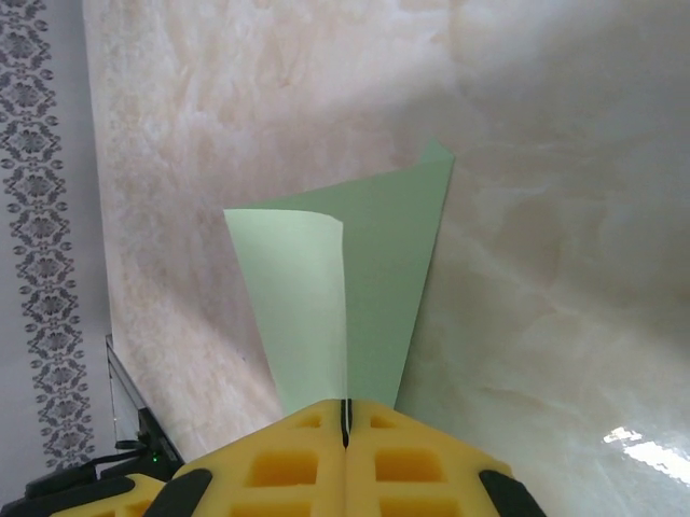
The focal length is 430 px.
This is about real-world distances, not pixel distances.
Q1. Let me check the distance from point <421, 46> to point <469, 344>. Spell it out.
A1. Ten centimetres

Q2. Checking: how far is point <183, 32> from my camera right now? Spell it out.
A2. Thirty centimetres

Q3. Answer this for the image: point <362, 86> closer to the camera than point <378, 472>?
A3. No

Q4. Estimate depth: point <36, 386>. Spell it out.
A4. Sixty-four centimetres

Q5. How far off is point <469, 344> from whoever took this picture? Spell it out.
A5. Fifteen centimetres

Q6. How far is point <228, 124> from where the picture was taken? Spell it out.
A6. Twenty-six centimetres

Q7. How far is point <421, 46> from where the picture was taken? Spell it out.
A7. Fifteen centimetres

